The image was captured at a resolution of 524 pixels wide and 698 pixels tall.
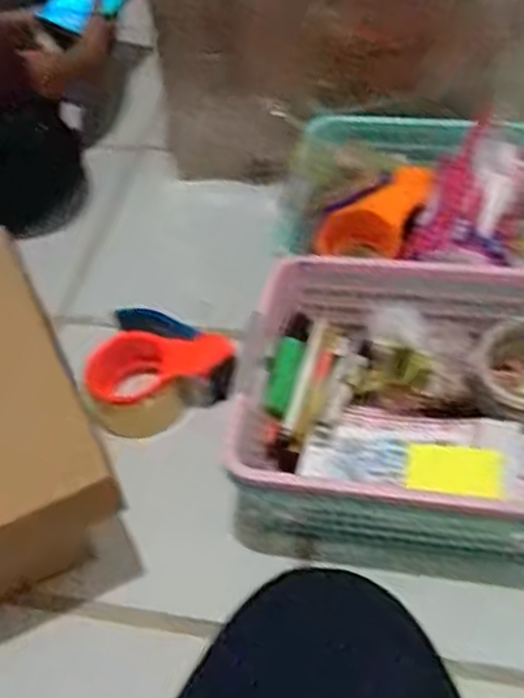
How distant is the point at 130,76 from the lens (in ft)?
3.66

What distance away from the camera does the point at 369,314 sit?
763 millimetres

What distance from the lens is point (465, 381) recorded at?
723mm

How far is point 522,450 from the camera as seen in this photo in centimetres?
66.6

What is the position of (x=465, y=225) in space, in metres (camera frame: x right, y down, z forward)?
(0.192, -0.116, 0.758)

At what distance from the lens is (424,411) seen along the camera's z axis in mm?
728

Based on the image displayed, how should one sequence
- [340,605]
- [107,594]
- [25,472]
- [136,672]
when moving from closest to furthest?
1. [340,605]
2. [136,672]
3. [107,594]
4. [25,472]

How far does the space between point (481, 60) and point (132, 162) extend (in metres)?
0.44

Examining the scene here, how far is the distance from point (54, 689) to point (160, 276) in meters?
0.50

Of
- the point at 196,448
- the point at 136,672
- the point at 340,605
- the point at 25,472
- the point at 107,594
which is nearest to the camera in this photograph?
the point at 340,605

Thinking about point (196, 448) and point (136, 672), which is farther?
point (196, 448)

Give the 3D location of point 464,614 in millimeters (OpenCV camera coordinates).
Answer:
(156, 205, 617)

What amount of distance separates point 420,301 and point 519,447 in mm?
169

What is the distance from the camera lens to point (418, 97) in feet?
3.00

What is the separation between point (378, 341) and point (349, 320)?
5.8 centimetres

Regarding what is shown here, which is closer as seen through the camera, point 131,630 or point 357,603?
point 357,603

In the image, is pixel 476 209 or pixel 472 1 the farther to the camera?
pixel 472 1

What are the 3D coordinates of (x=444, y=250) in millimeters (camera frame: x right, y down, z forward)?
(172, -93, 757)

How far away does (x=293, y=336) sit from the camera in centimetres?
76.5

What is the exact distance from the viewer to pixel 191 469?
73.2cm

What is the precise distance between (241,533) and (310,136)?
0.44 m

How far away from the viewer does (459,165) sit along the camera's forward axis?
769 millimetres

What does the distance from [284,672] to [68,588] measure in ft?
0.85
